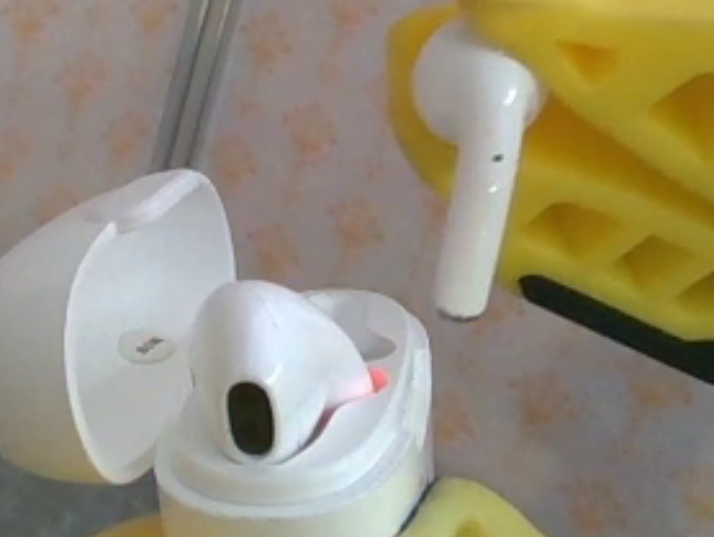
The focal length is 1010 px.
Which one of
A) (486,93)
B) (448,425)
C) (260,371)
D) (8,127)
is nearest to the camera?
(260,371)

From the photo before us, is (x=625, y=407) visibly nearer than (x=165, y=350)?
No

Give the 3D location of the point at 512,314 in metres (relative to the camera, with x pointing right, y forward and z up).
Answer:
(0.128, 0.862, -0.037)

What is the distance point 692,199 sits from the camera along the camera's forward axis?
12.2 cm

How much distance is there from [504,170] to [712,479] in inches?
30.26

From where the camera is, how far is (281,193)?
952 millimetres

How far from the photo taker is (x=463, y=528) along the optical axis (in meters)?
0.09

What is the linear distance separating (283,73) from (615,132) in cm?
83.1

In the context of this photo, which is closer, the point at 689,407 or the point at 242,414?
the point at 242,414

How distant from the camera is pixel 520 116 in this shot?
0.344ft

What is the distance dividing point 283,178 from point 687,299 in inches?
32.39

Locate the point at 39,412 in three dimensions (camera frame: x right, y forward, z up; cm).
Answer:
(-2.4, 7.5, -1.1)

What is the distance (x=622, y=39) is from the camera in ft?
0.33

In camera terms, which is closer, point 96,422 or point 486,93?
point 96,422

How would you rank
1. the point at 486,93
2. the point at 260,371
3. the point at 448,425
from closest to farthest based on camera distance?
1. the point at 260,371
2. the point at 486,93
3. the point at 448,425

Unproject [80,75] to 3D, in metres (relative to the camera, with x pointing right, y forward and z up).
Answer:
(-0.237, 0.840, 0.165)

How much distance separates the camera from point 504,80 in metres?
0.10

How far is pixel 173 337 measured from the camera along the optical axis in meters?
0.09

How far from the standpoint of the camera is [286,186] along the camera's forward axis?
3.105ft

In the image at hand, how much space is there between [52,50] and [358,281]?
1.114ft

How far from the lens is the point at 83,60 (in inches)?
32.75

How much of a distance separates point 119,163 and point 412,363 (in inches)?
34.86

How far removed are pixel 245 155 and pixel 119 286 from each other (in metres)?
0.89
